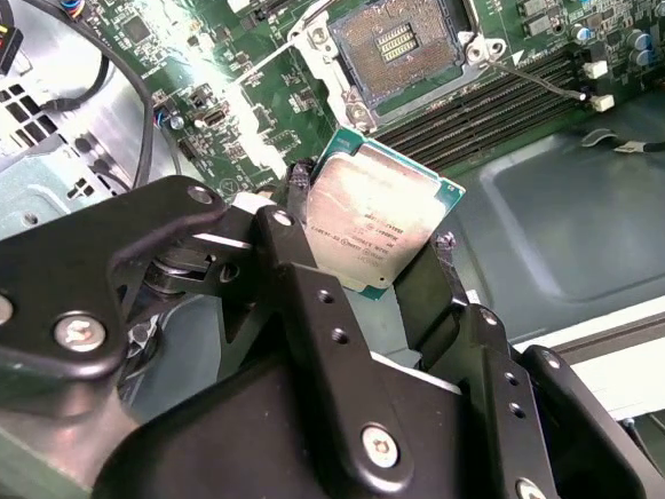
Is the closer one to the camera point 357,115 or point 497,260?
point 497,260

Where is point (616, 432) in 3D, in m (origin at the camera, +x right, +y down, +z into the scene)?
(0.062, 0.040, 0.098)

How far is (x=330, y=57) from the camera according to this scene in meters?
0.243

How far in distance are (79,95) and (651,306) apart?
31.2 centimetres

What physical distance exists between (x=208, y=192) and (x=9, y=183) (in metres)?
0.151

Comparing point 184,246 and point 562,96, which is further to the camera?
point 562,96

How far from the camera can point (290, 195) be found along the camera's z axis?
0.135m

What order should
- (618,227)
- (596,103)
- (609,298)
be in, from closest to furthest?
(609,298)
(618,227)
(596,103)

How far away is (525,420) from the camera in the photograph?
86 mm

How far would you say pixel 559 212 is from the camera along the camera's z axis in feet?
0.751

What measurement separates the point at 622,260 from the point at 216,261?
0.169 metres

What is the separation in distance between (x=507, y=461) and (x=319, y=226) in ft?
0.299

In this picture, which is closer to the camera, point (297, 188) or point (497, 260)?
point (297, 188)

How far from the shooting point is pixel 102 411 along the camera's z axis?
0.206ft

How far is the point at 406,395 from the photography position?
0.282 feet

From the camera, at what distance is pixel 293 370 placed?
0.078m

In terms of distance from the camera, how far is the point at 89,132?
0.288 m

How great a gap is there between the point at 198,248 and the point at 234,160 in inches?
7.57

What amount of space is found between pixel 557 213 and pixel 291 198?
0.517 ft

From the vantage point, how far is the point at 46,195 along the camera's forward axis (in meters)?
0.207

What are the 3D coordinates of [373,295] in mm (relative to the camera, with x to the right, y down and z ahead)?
(15, 17, 166)

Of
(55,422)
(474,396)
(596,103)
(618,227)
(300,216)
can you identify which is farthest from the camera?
(596,103)

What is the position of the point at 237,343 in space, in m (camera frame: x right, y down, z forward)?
(-0.022, 0.021, 0.103)
